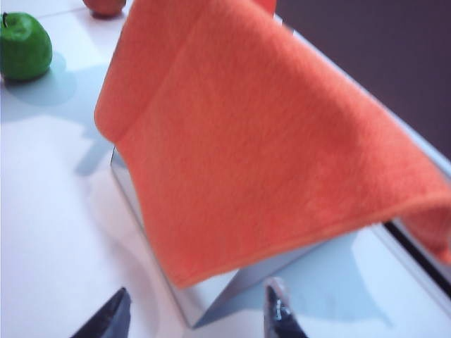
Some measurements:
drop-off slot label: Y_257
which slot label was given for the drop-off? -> Y_257
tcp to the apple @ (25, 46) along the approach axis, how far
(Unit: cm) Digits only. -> 34.0
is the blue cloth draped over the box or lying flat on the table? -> The cloth is orange-red rather than blue, and it's draped over the box.
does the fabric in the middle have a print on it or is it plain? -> It's plain, with a soft, slightly fuzzy texture and no print.
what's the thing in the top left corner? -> It looks like a green apple.
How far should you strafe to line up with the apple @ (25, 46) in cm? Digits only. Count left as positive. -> 24.5
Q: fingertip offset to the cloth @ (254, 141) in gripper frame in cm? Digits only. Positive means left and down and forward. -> -2.1, 0.0, 10.0
